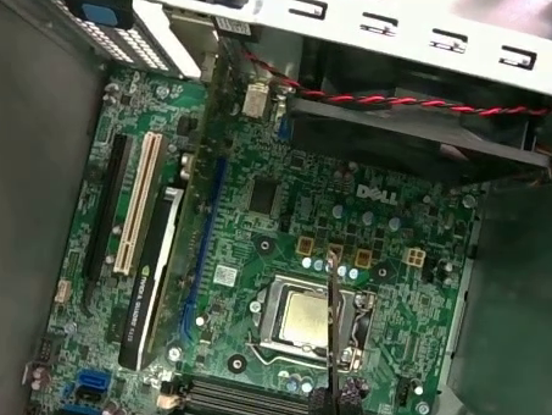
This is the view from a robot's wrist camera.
Where along the depth axis is the point at (x=418, y=243), counting from the camera? -> 298 millimeters
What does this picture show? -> It shows the inside of an open desktop computer case, with a green Dell motherboard, a processor in its socket and a graphics card installed.
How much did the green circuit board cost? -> Can't tell from the photo.
Quick one: the point at (x=441, y=398) or the point at (x=29, y=10), which is farther out from the camera? -> the point at (x=441, y=398)
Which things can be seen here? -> A green motherboard, a processor, a graphics card, expansion slots, memory slots, a black fan, red and black twisted wires and a metal case are in view.
